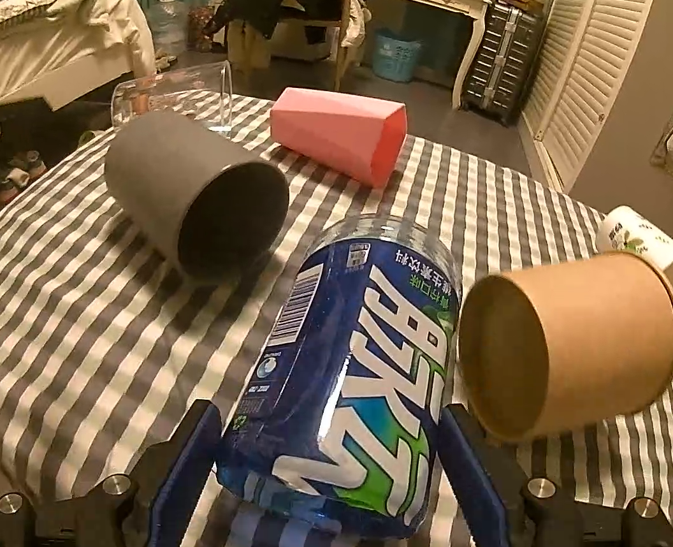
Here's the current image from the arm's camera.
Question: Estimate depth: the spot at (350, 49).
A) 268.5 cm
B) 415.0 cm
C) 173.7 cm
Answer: C

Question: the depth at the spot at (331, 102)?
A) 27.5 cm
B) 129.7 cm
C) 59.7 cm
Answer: A

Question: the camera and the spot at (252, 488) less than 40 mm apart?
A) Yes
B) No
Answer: B

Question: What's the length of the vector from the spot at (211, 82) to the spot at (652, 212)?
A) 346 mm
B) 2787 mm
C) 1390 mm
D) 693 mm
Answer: C

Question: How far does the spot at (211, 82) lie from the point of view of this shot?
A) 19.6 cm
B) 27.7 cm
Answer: B

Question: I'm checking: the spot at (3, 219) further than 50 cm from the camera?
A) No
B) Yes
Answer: A

